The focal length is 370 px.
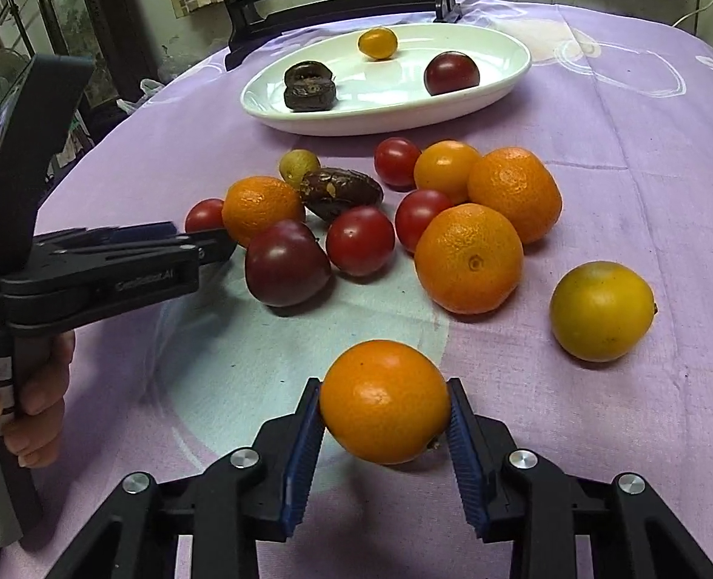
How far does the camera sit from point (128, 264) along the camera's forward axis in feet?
0.384

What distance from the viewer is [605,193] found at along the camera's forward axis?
0.569 feet

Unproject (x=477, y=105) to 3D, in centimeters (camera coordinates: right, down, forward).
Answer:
(7.8, -12.3, 21.7)

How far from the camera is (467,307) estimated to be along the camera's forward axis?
138 mm

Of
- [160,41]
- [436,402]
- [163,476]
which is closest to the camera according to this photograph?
[436,402]

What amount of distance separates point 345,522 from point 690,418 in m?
0.136

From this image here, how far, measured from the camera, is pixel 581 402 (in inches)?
4.51

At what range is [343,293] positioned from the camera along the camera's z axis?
174 mm

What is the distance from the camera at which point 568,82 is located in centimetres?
25.4

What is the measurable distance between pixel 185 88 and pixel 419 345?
0.551 m

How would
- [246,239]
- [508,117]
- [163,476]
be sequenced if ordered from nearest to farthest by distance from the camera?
[163,476] → [246,239] → [508,117]

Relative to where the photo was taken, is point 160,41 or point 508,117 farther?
point 160,41

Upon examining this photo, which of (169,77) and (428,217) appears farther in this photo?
(169,77)

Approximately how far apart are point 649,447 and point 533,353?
61 millimetres

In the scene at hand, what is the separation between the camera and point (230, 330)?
0.176 m

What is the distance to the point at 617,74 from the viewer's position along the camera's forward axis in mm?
248

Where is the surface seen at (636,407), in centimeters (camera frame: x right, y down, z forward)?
(10.3, 4.4, 10.5)

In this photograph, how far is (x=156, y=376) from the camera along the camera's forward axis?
169mm

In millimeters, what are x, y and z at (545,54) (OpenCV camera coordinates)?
(190, -245, 294)

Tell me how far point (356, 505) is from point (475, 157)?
6.57 inches

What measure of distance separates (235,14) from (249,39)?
0.057 m

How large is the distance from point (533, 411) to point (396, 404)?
0.059 m
